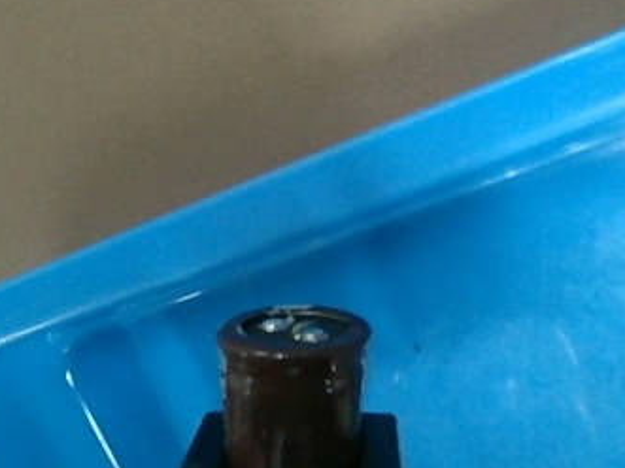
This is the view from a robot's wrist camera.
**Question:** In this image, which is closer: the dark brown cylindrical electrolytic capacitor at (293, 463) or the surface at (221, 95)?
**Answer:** dark brown cylindrical electrolytic capacitor at (293, 463)

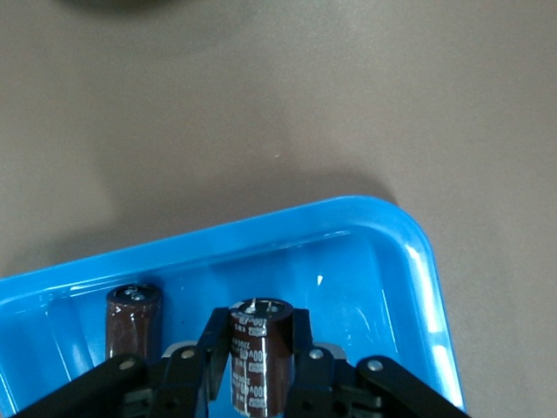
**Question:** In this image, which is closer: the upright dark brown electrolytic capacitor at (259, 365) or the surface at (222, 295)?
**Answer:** upright dark brown electrolytic capacitor at (259, 365)

